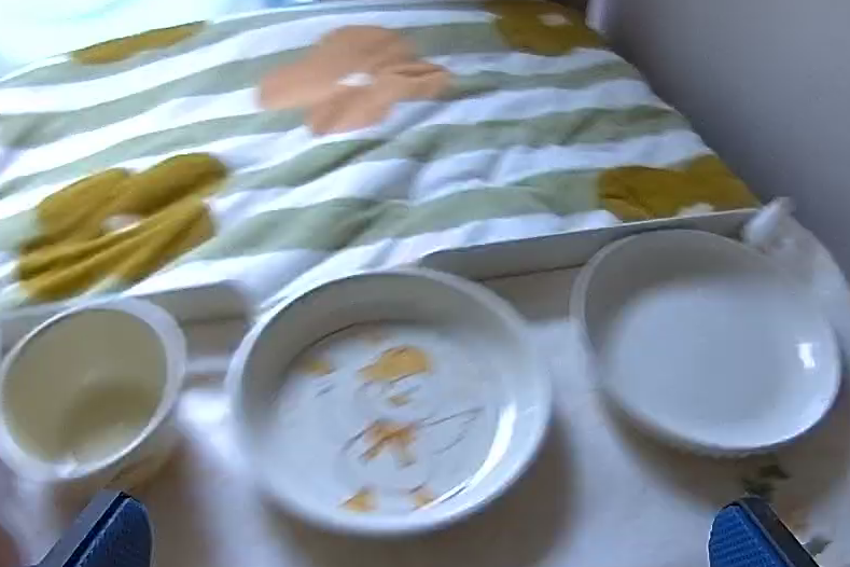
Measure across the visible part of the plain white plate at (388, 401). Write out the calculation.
True size: about 17.0 cm
Edge pixels: (245, 451), (533, 354)
Size in the image = sqrt((533 - 245)^2 + (451 - 354)^2) = 304 px
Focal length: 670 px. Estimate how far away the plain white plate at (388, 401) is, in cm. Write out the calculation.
Depth = focal length * true size / size in the image = 670 * 17.0 / 304 = 37.5 cm
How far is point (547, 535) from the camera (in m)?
0.32
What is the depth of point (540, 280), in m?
0.43
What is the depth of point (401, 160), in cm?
83.2
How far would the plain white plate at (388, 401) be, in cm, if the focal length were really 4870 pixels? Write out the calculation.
Depth = focal length * true size / size in the image = 4870 * 17.0 / 304 = 272.3 cm
